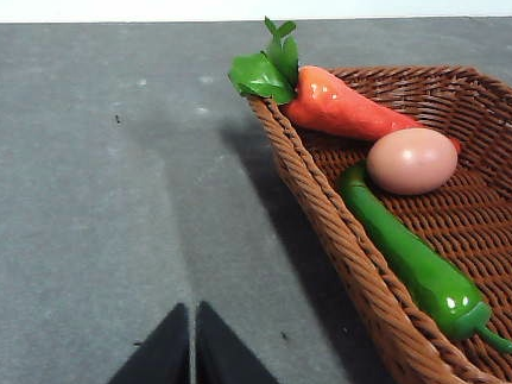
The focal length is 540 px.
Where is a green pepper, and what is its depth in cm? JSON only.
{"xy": [411, 256], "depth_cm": 26.5}
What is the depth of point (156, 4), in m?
0.740
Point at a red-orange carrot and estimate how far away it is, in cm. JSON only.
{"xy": [346, 109], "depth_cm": 37.5}
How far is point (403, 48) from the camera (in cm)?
68.4
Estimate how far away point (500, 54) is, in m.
0.673
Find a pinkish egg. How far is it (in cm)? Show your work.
Position in the image: (411, 159)
Edge pixels: (366, 165), (457, 157)
Size in the image = √((457 − 366)² + (165 − 157)²) = 91 px
True size ≈ 5.7 cm
Distance = focal length × true size / size in the image = 540 × 5.7 / 91 = 33.8 cm
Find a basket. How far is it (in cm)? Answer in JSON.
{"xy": [362, 258], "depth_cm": 22.8}
